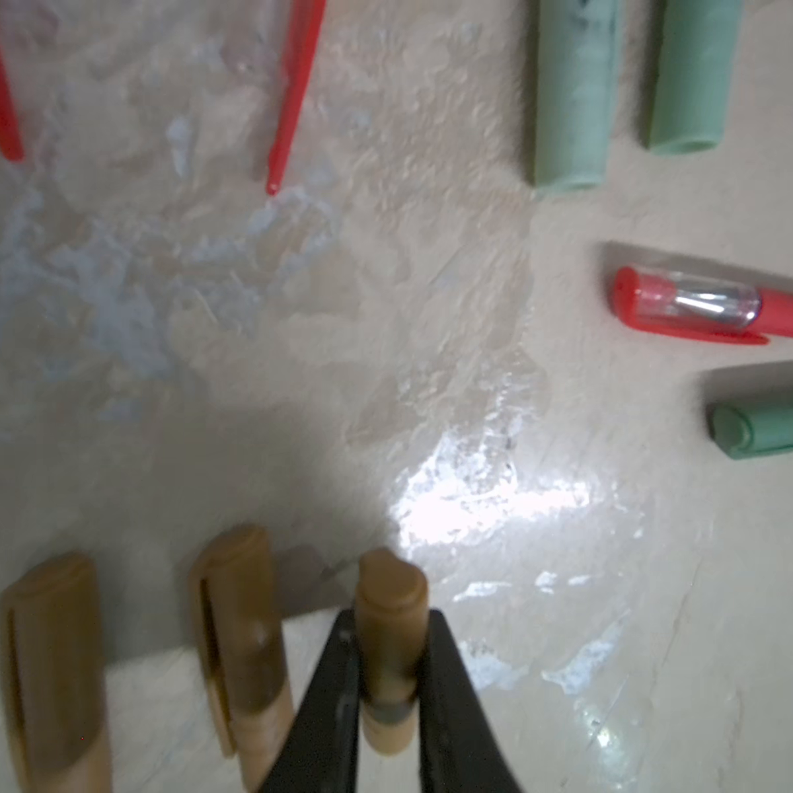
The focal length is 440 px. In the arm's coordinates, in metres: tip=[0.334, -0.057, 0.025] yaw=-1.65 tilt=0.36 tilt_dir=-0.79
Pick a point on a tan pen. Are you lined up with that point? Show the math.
Tan pen: at (392, 593)
Where the gripper would land: (388, 639)
Error right in the picture ≈ -0.003 m
Error up in the picture ≈ 0.020 m
Picture right, in the arm's axes = (cos(yaw), sin(yaw)) = (cos(-1.65), sin(-1.65)) = (-0.079, -0.997)
Picture up, in the arm's axes = (-sin(yaw), cos(yaw)) = (0.997, -0.079)
Move = error right × picture right + error up × picture up = -0.003 × (-0.079, -0.997) + 0.020 × (0.997, -0.079) = (0.020, 0.001) m
Goal = tip + move = (0.334, -0.057) + (0.020, 0.001) = (0.354, -0.056) m
Length of the move = √(0.020² + 0.001²) = 0.02002 m
Lined up (within 0.02 m)? 0.02002 ≥ 0.02, so no
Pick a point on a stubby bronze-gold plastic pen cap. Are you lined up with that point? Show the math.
Stubby bronze-gold plastic pen cap: at (49, 606)
Where the gripper would land: (388, 639)
Error right in the picture ≈ -0.062 m
Error up in the picture ≈ 0.017 m
Picture right, in the arm's axes = (cos(yaw), sin(yaw)) = (cos(-1.65), sin(-1.65)) = (-0.079, -0.997)
Picture up, in the arm's axes = (-sin(yaw), cos(yaw)) = (0.997, -0.079)
Move = error right × picture right + error up × picture up = -0.062 × (-0.079, -0.997) + 0.017 × (0.997, -0.079) = (0.022, 0.060) m
Goal = tip + move = (0.334, -0.057) + (0.022, 0.060) = (0.356, 0.003) m
Length of the move = √(0.022² + 0.060²) = 0.064 m
Lined up (within 0.02 m)? 0.064 ≥ 0.02, so no
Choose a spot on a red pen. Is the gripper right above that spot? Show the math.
Red pen: at (675, 304)
Where the gripper would land: (388, 639)
Error right in the picture ≈ 0.067 m
Error up in the picture ≈ 0.066 m
Picture right, in the arm's axes = (cos(yaw), sin(yaw)) = (cos(-1.65), sin(-1.65)) = (-0.079, -0.997)
Picture up, in the arm's axes = (-sin(yaw), cos(yaw)) = (0.997, -0.079)
Move = error right × picture right + error up × picture up = 0.067 × (-0.079, -0.997) + 0.066 × (0.997, -0.079) = (0.061, -0.072) m
Goal = tip + move = (0.334, -0.057) + (0.061, -0.072) = (0.395, -0.129) m
Length of the move = √(0.061² + (-0.072)²) = 0.094 m
Lined up (within 0.02 m)? 0.094 ≥ 0.02, so no
